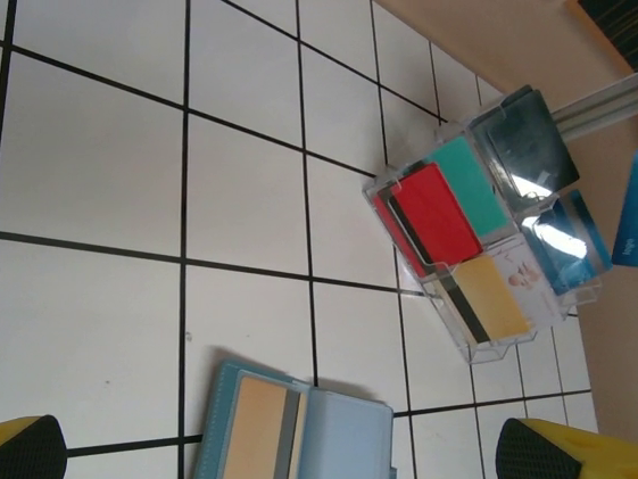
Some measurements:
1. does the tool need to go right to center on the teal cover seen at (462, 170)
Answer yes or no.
Yes
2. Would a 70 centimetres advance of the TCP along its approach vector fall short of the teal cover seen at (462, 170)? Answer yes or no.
No
